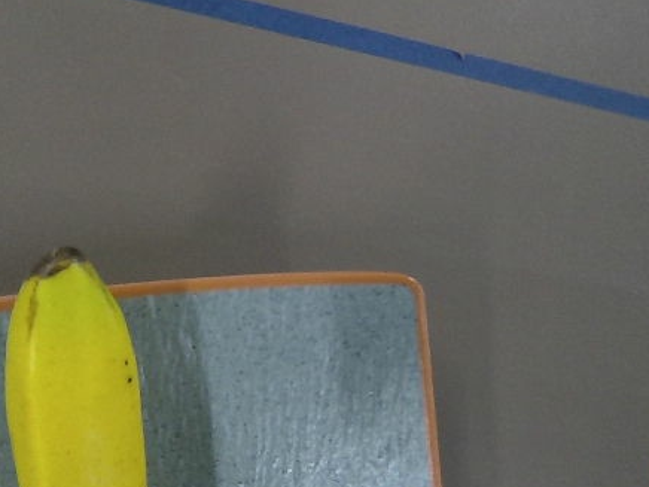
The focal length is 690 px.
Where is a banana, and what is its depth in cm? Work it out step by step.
Location: (73, 395)
Endpoints: (14, 463), (143, 446)
Span in pixels = sqrt((143 - 14)**2 + (463 - 446)**2) = 130 px
Actual span ~ 3.6 cm
Distance = focal length * actual span / span in pixels = 690 * 3.6 / 130 = 19.1 cm
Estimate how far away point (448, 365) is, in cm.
30.1
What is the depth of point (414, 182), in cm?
29.4
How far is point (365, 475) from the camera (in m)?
0.238
